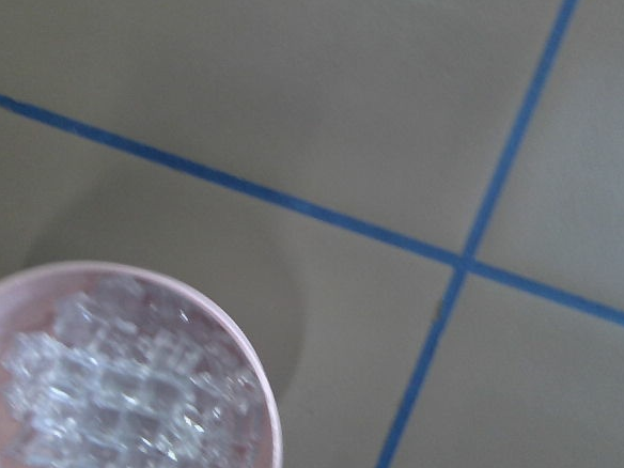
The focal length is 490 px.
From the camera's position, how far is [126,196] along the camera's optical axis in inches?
13.73

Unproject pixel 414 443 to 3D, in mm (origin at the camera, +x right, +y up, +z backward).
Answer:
(74, -153, -363)

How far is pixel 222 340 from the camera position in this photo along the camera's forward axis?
1.024 ft

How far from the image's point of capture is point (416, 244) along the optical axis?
352 millimetres

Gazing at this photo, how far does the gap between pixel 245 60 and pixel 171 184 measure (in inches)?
3.98

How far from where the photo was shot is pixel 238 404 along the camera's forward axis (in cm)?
30.6

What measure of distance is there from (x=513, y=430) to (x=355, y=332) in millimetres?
136

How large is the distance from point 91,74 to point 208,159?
10.1 centimetres

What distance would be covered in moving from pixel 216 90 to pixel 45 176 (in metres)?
0.136

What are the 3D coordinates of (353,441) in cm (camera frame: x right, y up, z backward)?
(3.0, -15.1, -36.2)

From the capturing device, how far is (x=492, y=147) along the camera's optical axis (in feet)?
1.143

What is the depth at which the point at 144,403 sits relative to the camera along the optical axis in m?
0.295

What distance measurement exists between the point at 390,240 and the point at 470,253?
58mm

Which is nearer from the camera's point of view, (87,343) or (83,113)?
(87,343)

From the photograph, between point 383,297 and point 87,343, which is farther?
point 383,297

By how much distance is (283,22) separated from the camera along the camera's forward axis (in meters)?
0.341

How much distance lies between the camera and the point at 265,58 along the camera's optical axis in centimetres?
34.3

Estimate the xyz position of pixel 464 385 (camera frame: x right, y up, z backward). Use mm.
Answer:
(110, -109, -360)

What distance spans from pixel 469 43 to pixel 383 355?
0.228m

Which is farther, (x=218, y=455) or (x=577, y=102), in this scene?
(x=577, y=102)

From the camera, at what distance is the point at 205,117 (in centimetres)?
34.5
